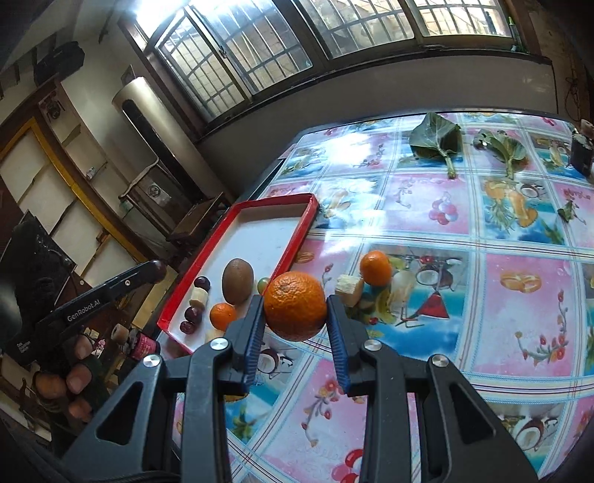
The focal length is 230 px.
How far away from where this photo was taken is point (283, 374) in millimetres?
206

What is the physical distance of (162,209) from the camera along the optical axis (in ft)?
4.856

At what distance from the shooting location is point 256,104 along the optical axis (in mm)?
1341

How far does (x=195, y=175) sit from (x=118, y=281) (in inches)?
71.25

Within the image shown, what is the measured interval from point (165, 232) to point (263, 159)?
3.035 feet

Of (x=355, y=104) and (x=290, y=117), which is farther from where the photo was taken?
(x=290, y=117)

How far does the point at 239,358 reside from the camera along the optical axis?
0.070m

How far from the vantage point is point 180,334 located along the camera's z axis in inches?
12.33

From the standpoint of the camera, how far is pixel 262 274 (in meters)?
0.319

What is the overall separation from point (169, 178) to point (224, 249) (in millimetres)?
1486

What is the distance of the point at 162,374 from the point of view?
2.37 inches

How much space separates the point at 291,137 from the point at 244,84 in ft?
1.909

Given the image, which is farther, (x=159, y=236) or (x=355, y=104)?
(x=159, y=236)

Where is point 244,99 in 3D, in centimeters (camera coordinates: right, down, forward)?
(-37.2, -107.8, 141.3)

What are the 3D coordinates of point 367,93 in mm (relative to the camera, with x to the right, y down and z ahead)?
(380, -791, 963)

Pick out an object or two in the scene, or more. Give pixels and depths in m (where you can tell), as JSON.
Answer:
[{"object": "orange", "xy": [295, 305], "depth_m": 0.100}, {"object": "banana chunk", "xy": [349, 290], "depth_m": 0.207}, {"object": "small dark container", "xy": [581, 152]}, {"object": "kiwi", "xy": [238, 281], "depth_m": 0.282}]

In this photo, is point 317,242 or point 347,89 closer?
point 317,242

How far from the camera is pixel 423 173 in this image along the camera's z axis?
300 millimetres
